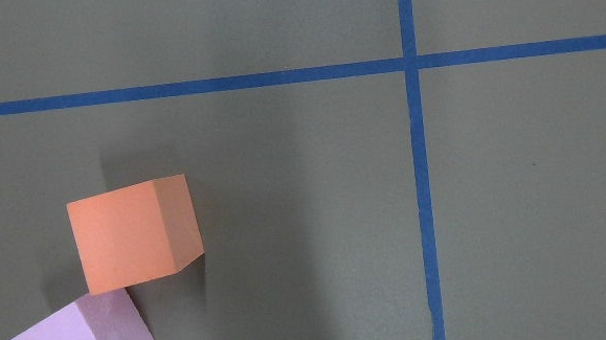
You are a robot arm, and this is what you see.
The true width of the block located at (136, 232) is 3.1 inches.
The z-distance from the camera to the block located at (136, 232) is 12.2 inches.
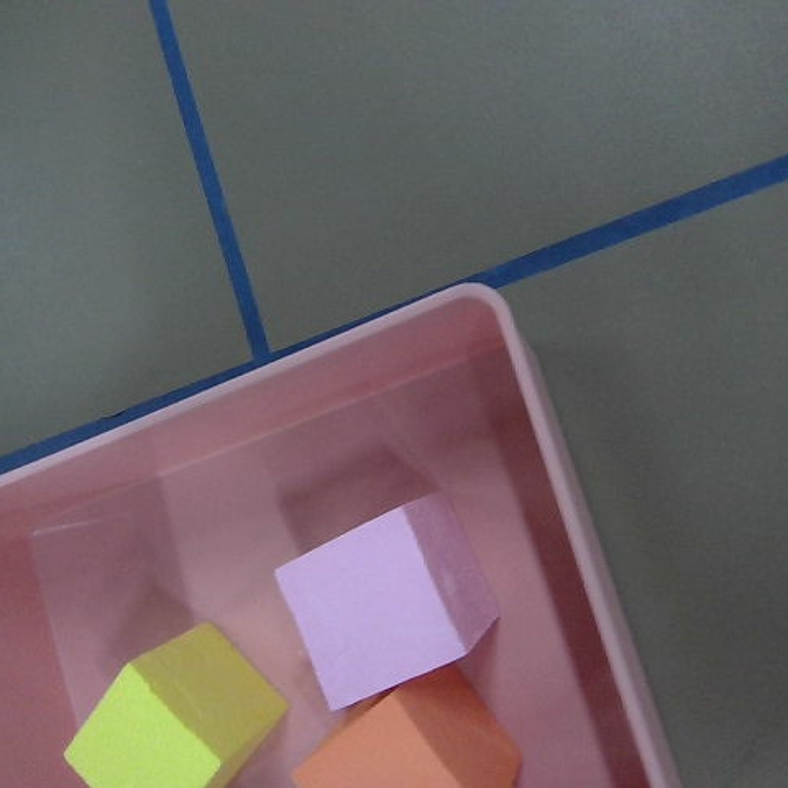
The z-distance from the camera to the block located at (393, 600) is 11.6 inches.
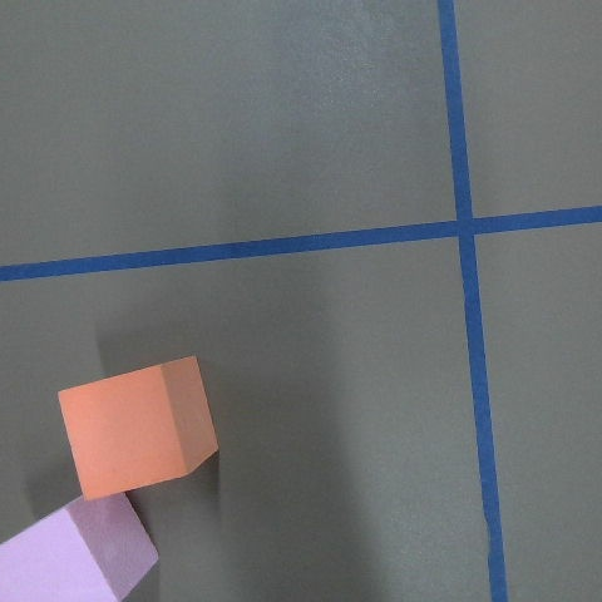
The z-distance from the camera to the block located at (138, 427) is 12.4 inches.
